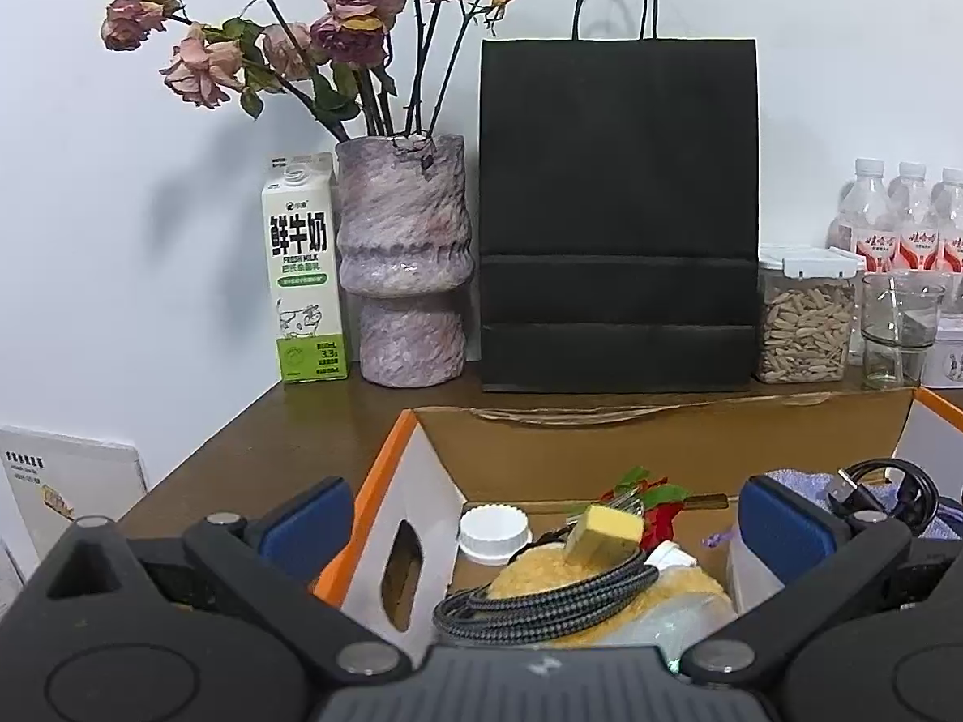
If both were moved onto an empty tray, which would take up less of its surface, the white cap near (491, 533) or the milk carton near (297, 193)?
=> the white cap
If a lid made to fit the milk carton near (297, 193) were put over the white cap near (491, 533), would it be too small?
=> no
